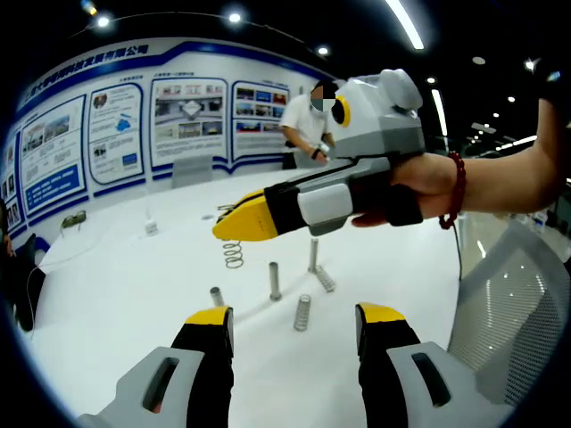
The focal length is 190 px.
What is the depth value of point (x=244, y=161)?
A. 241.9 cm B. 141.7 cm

A.

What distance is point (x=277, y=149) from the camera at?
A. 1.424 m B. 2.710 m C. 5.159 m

B.

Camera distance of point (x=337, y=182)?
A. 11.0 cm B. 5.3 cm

A.

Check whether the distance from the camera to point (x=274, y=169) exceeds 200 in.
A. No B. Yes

A.

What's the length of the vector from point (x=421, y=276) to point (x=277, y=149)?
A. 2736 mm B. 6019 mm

A.

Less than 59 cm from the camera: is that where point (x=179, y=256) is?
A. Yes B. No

A.

